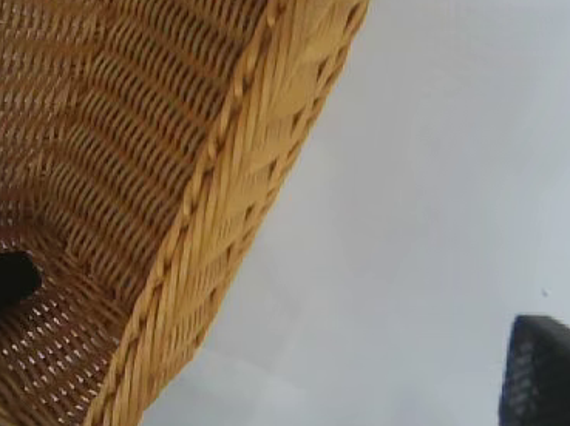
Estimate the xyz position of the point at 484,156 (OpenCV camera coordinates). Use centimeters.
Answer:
(7.3, -2.1, 29.7)

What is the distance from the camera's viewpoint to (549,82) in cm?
28.2

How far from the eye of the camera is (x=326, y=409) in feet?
1.137

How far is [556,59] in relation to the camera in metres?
0.280

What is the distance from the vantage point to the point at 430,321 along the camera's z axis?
1.037ft

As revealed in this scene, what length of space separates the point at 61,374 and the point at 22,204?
101 mm

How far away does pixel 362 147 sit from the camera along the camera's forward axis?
1.057 ft

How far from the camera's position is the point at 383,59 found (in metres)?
0.313

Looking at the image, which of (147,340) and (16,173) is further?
(16,173)

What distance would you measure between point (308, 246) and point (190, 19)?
118mm

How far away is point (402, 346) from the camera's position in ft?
1.062

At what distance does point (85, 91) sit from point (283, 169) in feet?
0.428

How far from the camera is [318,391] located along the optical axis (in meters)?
0.347

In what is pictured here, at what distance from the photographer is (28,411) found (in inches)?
13.38

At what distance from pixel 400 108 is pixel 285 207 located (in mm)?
69

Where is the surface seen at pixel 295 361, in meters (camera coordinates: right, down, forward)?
(0.005, 0.065, 0.352)

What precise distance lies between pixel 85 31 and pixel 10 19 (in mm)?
41

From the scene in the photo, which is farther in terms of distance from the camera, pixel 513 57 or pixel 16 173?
pixel 16 173

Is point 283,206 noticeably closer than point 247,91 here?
No

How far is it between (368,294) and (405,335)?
0.85 inches

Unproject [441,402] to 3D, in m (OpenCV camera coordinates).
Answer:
(0.060, 0.073, 0.318)
